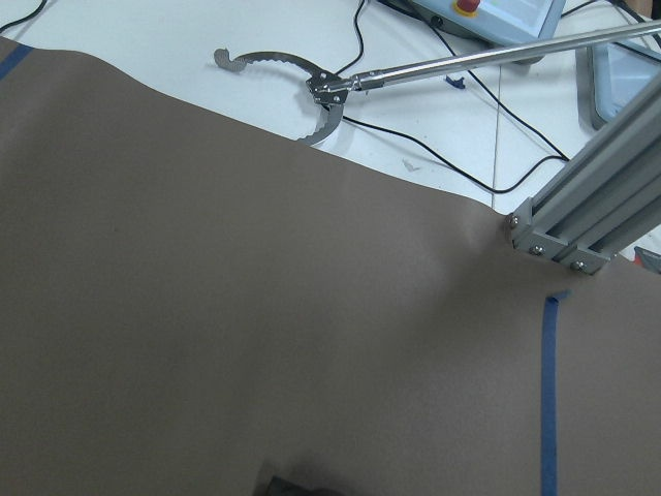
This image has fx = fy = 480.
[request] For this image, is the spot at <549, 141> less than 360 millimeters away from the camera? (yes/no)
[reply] no
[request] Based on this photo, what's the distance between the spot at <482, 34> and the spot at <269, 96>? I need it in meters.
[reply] ~0.318 meters
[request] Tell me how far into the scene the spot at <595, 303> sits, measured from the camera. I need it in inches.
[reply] ~13.4 inches
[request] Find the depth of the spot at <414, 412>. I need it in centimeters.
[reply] ~26.8 centimeters
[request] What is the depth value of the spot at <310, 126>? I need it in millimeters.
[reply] ~507 millimeters
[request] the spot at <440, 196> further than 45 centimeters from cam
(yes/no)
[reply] no
